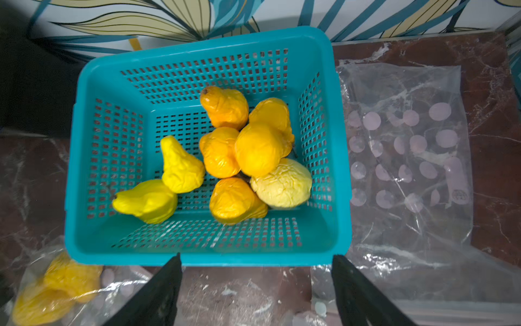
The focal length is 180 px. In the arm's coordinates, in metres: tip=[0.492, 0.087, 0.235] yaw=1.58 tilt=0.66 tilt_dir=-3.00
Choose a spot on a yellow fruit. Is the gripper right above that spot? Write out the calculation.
Yellow fruit: at (236, 204)
Spot straight below the gripper: (269, 221)
Error right in the picture ≈ -0.044 m
Error up in the picture ≈ 0.023 m
Picture right, in the arm's axes = (cos(yaw), sin(yaw)) = (cos(1.58), sin(1.58)) = (-0.009, 1.000)
Picture up, in the arm's axes = (-sin(yaw), cos(yaw)) = (-1.000, -0.009)
Move = error right * picture right + error up * picture up = -0.044 * (-0.009, 1.000) + 0.023 * (-1.000, -0.009) = (-0.023, -0.044) m
Goal = tip + move = (0.492, 0.087) + (-0.023, -0.044) = (0.469, 0.043) m
Distance to move = sqrt((-0.023)^2 + (-0.044)^2) = 0.050 m
Lined up (within 0.02 m)? 0.050 >= 0.02, so no
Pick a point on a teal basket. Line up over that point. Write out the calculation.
Teal basket: at (138, 104)
Spot straight below the gripper: (269, 221)
Error right in the picture ≈ -0.236 m
Error up in the picture ≈ 0.185 m
Picture right, in the arm's axes = (cos(yaw), sin(yaw)) = (cos(1.58), sin(1.58)) = (-0.009, 1.000)
Picture up, in the arm's axes = (-sin(yaw), cos(yaw)) = (-1.000, -0.009)
Move = error right * picture right + error up * picture up = -0.236 * (-0.009, 1.000) + 0.185 * (-1.000, -0.009) = (-0.183, -0.238) m
Goal = tip + move = (0.492, 0.087) + (-0.183, -0.238) = (0.309, -0.151) m
Distance to move = sqrt((-0.183)^2 + (-0.238)^2) = 0.300 m
Lined up before moving (within 0.02 m)? 0.300 >= 0.02, so no
